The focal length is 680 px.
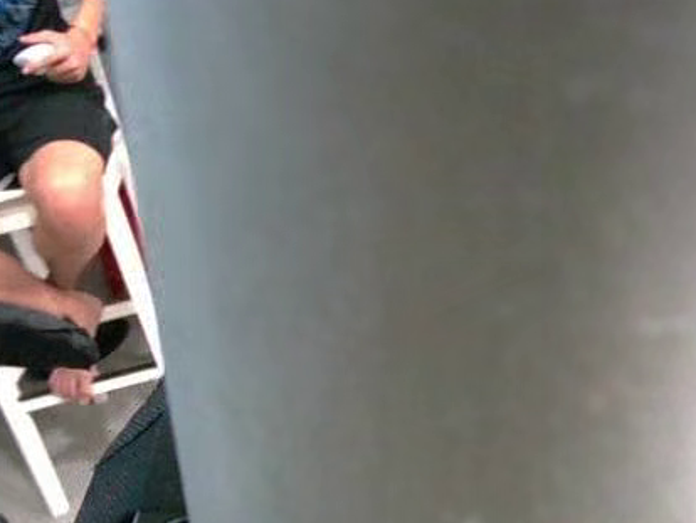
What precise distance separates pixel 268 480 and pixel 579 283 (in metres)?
0.029

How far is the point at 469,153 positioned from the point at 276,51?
1.3cm

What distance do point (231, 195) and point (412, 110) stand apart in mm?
14

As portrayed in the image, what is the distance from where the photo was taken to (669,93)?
0.038 m

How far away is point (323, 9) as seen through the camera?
3.8 centimetres

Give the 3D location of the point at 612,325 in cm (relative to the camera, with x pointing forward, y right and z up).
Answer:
(4.4, 1.7, -0.4)

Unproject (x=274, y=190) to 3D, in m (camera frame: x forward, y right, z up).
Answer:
(0.044, -0.005, 0.005)

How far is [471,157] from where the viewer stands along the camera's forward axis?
3.9 centimetres

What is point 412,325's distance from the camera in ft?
0.147

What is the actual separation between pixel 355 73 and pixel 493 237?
0.042ft

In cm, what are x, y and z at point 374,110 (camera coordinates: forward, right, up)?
(4.0, 0.2, 0.9)

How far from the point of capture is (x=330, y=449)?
51 millimetres

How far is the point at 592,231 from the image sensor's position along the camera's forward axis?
0.135 ft

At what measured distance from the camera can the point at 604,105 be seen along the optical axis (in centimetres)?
3.8

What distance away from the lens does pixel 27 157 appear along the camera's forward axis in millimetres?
1179

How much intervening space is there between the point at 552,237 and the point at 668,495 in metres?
0.024

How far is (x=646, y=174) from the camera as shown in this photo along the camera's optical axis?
40 mm
